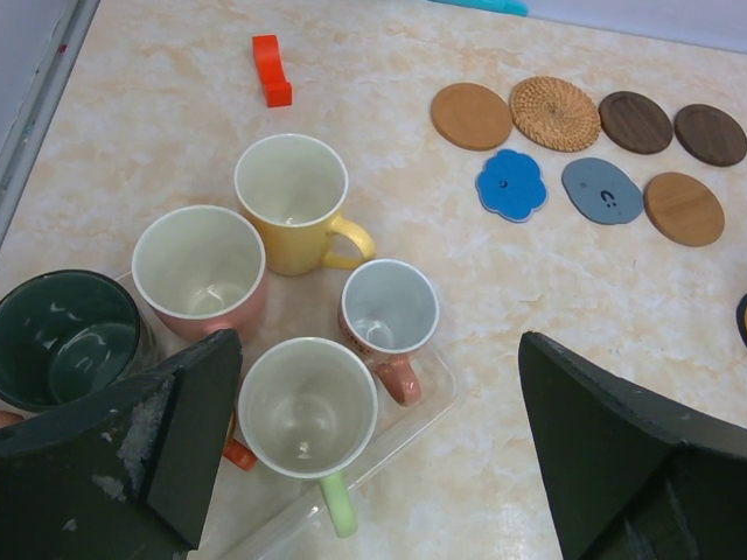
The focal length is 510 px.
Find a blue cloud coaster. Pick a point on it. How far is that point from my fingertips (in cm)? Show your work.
Where the fingertips would meet: pixel (375, 346), depth ≈ 14.9 cm
Blue cloud coaster: pixel (510, 180), depth ≈ 51.7 cm
Ahead = object depth - fingertip depth = 51.7 - 14.9 = 36.8 cm
Right of the fingertips ≈ 13.8 cm
Down from the fingertips ≈ -12.2 cm
Straight-line distance = √(ahead² + right² + down²) = √(36.8² + 13.8² + (-12.2)²) = 41.2 cm
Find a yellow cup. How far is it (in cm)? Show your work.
Pixel: (290, 174)
Edge pixels: (254, 224), (348, 188)
Size in the image = √((348 - 254)² + (224 - 188)²) = 101 px
Actual size ≈ 7.2 cm
Depth = focal length × actual size / size in the image = 510 × 7.2 / 101 = 36.4 cm
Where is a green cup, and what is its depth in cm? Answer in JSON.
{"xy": [67, 341], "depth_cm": 36.9}
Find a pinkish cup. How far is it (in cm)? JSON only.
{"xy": [197, 263], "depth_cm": 38.4}
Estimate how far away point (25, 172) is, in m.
0.446
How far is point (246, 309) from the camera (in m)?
0.326
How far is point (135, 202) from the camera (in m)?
0.446
